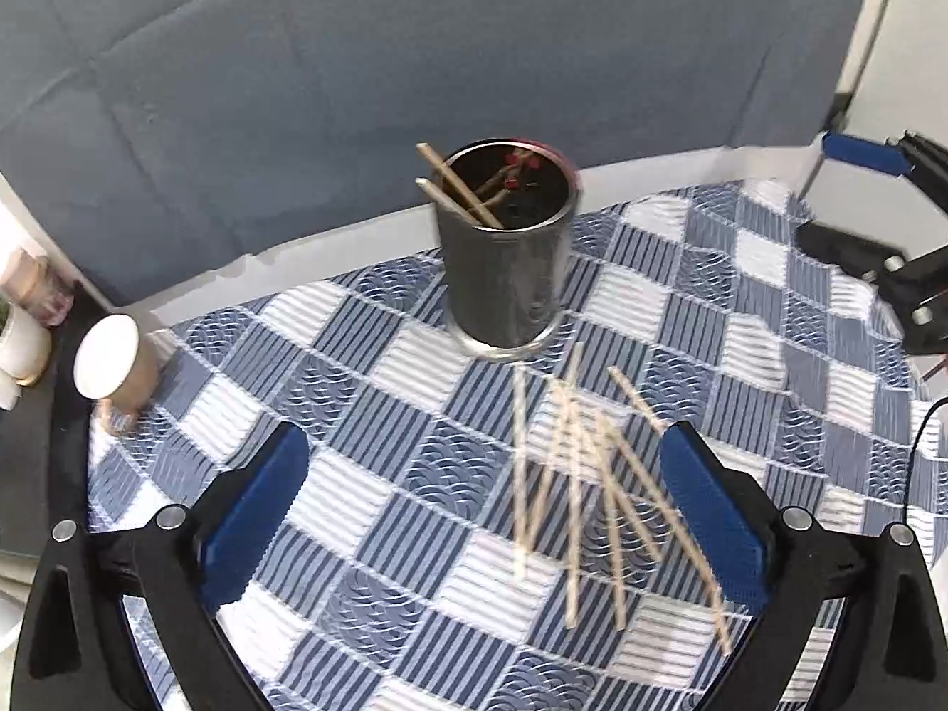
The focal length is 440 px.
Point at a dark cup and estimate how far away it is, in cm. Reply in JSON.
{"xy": [504, 278], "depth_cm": 30.9}
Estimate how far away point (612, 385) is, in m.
0.380
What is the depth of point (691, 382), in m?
0.377
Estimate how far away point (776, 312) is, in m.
0.416
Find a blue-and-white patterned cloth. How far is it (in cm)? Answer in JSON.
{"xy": [386, 625], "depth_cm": 26.6}
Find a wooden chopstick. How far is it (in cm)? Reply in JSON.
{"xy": [425, 149], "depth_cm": 29.1}
